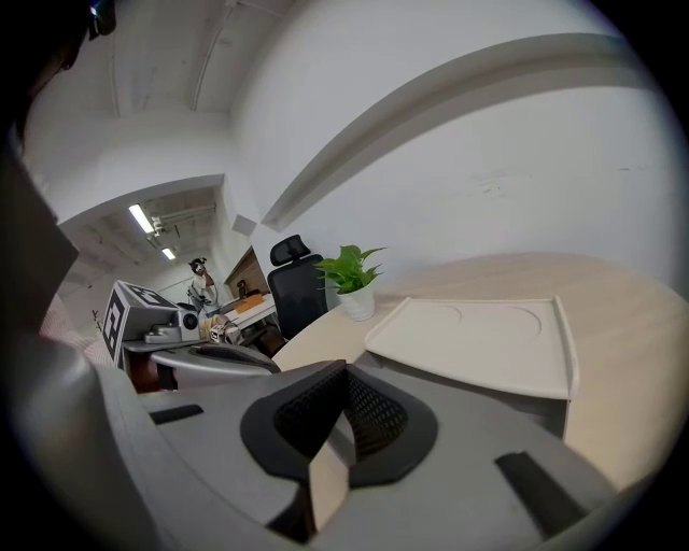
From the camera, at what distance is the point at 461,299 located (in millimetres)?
369

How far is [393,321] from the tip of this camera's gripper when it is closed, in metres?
0.180

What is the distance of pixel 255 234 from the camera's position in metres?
1.570

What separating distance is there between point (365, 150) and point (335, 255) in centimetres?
69.6

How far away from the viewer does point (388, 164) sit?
686mm

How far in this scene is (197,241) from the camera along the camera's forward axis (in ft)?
14.567

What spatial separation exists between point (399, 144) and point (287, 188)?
0.770 meters

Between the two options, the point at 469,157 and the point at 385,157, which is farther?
the point at 385,157

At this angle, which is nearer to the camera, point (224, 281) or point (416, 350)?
point (416, 350)

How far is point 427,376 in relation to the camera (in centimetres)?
17.8

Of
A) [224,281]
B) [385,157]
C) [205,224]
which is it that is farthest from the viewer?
[224,281]

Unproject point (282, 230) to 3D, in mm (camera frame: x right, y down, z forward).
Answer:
(-629, -474, 1522)

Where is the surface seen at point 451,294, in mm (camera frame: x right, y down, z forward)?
(298, 45, 412)

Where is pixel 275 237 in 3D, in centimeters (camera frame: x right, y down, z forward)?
(-72.8, -42.3, 156.6)

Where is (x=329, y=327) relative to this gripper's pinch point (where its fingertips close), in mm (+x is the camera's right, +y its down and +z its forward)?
(-44, 105, 400)

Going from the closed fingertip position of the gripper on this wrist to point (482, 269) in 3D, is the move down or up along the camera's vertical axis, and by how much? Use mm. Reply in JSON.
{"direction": "up", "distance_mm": 84}

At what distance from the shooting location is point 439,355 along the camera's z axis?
0.528 feet

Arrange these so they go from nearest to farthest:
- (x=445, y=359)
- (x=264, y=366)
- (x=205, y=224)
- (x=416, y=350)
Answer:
(x=264, y=366) < (x=445, y=359) < (x=416, y=350) < (x=205, y=224)

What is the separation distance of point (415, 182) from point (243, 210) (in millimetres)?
1481

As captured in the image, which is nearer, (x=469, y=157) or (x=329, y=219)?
(x=469, y=157)

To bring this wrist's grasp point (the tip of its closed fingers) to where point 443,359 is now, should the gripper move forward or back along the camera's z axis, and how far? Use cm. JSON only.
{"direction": "forward", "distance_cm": 4.7}

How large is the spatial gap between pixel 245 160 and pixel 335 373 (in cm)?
193.2

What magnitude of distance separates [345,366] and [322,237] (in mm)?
1149

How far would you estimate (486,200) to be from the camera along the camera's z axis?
49.3 centimetres

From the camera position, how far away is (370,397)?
7.9 cm

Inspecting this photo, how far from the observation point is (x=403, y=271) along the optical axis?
86.3 cm

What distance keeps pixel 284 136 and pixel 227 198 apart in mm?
1021
